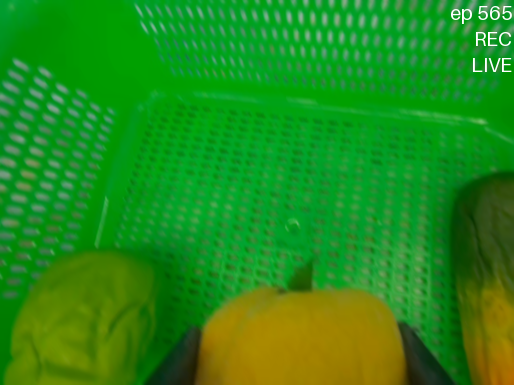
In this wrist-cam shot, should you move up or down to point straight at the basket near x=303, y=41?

Up.

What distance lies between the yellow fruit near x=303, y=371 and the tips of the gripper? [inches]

1.0 inches.

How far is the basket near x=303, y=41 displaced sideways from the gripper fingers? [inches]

0.4 inches right.

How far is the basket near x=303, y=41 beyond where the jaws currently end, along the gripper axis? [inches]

5.5 inches.

